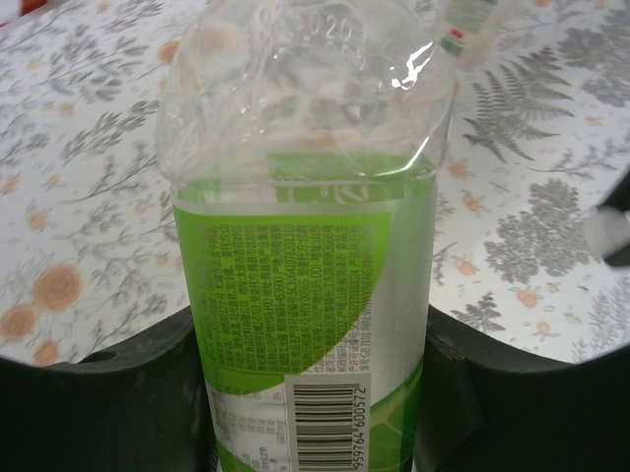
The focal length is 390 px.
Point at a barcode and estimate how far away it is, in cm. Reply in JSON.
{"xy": [329, 442], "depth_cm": 7.9}
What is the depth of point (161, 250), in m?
0.340
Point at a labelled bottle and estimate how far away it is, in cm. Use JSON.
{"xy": [305, 117], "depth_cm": 6.6}
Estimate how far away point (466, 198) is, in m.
0.361
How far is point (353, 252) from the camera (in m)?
0.065
